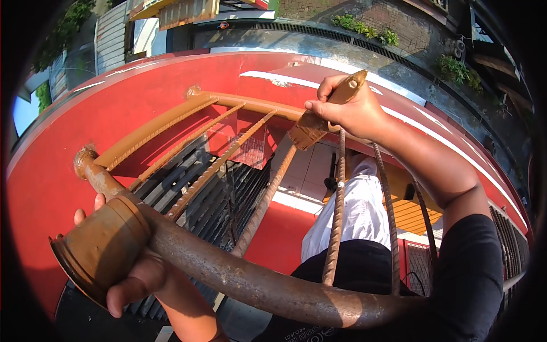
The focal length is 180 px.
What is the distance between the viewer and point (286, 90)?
1.680 ft

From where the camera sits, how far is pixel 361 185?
1.990 feet

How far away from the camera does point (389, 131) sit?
0.195m

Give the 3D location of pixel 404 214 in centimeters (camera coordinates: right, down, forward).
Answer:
(108.1, 33.3, 114.3)

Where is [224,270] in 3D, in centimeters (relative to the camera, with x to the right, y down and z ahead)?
(-4.6, 8.8, 13.9)

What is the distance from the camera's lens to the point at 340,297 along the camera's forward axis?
0.422 feet

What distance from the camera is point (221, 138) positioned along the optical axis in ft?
2.384

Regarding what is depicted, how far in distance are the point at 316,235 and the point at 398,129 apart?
477mm

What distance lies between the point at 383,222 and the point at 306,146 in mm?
361

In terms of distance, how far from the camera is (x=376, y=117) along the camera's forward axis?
0.192 metres

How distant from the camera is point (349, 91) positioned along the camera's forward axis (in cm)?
18.3

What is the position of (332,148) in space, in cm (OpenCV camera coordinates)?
(66.9, -30.5, 193.4)

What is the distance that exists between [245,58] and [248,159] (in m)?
0.544

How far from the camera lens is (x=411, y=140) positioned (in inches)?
7.32

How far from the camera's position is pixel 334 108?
20.6 cm
